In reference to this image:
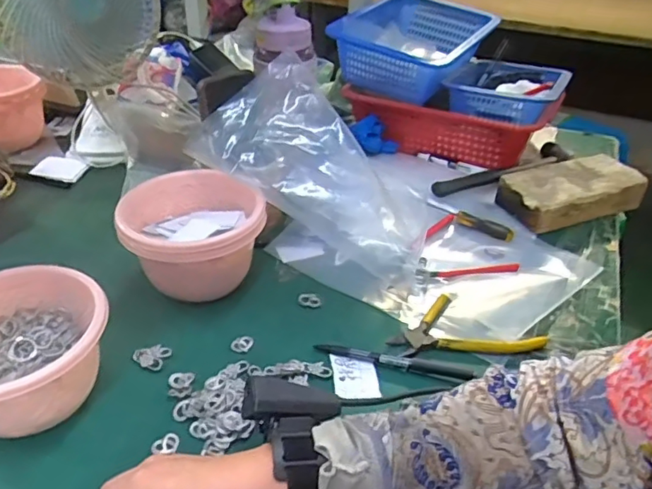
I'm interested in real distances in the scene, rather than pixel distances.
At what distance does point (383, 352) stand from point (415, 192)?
27.0 cm

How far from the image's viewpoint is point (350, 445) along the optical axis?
36.5 centimetres

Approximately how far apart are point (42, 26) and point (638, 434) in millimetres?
790

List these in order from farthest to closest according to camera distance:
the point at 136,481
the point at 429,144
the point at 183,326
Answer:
1. the point at 429,144
2. the point at 183,326
3. the point at 136,481

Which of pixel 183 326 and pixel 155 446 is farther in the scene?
pixel 183 326

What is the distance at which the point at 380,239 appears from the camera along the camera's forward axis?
25.76 inches

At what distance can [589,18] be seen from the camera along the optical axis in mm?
2315

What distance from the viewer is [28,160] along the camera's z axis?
33.61 inches

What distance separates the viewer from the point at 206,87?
2.026ft

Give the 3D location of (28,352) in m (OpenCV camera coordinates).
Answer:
(-0.255, 0.093, 0.466)

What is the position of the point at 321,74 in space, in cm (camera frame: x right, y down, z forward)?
(-0.9, -31.1, 100.6)

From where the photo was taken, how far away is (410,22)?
39.90 inches

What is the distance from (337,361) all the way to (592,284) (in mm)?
320

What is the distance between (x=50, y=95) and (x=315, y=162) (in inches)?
23.69

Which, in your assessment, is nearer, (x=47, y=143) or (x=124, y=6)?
(x=124, y=6)

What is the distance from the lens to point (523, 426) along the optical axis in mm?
381

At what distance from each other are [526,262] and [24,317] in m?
0.539

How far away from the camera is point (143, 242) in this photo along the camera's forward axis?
20.59 inches

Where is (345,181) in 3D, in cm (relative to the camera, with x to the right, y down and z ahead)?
(2.1, -6.6, 58.0)

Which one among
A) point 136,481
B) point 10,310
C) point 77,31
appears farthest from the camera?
point 77,31

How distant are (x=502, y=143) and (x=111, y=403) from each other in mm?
619

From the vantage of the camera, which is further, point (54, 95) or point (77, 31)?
point (54, 95)

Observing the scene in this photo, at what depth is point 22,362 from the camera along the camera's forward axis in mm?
461
